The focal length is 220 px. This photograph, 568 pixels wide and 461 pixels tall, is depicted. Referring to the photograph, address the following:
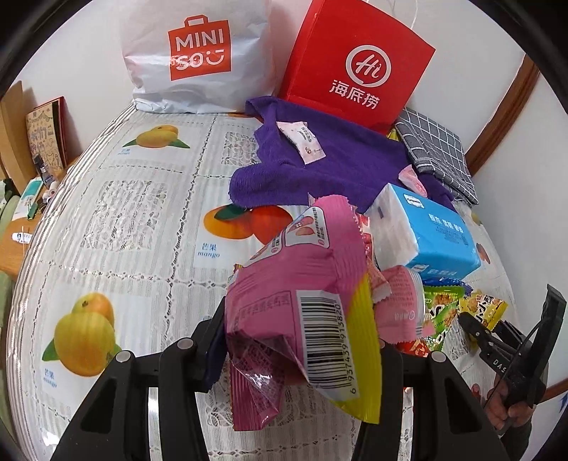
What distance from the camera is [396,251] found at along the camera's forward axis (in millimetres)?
185

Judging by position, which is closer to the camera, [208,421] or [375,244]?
[208,421]

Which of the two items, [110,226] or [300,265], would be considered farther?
[110,226]

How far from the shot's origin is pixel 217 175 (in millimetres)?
216

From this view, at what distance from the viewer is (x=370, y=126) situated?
0.362 metres

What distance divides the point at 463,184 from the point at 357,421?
1.883 ft

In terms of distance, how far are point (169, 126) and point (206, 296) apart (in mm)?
254

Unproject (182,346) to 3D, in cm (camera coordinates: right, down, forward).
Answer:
(-3.7, 3.9, 7.2)

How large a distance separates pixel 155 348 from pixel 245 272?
88 millimetres

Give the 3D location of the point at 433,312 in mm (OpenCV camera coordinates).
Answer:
(134, 58, 150)

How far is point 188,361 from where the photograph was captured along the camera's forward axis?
0.067m

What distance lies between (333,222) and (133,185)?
19.3 cm

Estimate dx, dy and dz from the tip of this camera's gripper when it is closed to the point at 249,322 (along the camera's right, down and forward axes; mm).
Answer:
(-10, -9, -60)

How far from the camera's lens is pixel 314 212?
108 millimetres

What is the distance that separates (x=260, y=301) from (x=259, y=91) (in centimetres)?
34.9

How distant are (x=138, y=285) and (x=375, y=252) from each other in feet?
0.723

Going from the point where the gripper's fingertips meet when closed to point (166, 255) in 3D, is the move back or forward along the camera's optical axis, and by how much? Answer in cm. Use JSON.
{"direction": "forward", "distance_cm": 2.2}

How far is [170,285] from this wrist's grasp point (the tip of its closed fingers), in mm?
80

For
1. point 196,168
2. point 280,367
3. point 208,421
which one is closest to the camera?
point 280,367

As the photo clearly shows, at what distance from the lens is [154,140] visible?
22.0 centimetres

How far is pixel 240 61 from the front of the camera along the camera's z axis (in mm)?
223

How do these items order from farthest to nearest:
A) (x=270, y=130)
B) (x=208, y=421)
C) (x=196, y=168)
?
(x=270, y=130), (x=196, y=168), (x=208, y=421)

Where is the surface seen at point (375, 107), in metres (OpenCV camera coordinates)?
(0.180, -0.263, 0.323)

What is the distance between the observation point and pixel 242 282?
0.299ft

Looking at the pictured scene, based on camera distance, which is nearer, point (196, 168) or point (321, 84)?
point (196, 168)

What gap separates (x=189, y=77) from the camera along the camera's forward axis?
0.226m

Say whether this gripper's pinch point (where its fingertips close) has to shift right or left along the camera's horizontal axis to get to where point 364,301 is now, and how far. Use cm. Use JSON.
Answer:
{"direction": "right", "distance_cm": 3.0}
